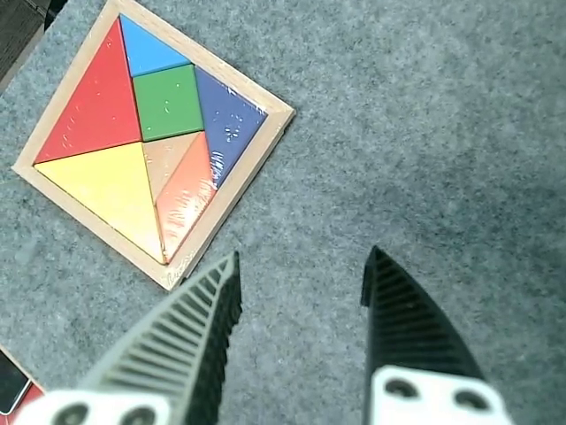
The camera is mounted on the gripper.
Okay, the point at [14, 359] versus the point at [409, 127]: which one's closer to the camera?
Between the point at [14, 359] and the point at [409, 127], the lens is nearest to the point at [409, 127].
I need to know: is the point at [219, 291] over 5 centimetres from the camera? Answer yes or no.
Yes.
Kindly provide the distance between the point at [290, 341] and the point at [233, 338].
Measured in 3D, the distance from the point at [290, 341] to the point at [233, 338] is 3.2 centimetres.
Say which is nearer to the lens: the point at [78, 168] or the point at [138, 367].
Comparing the point at [78, 168] and the point at [138, 367], the smaller distance from the camera belongs to the point at [138, 367].
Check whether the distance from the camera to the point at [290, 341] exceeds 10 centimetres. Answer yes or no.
Yes.
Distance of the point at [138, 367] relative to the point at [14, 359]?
The direct distance between the point at [14, 359] and the point at [138, 367] works out to 21.3 centimetres.
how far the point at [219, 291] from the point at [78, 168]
As the crow flies, the point at [219, 291] to the point at [78, 168] is 15.5 centimetres.
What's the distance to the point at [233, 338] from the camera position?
In camera coordinates, the point at [233, 338] has a depth of 22.1 centimetres.
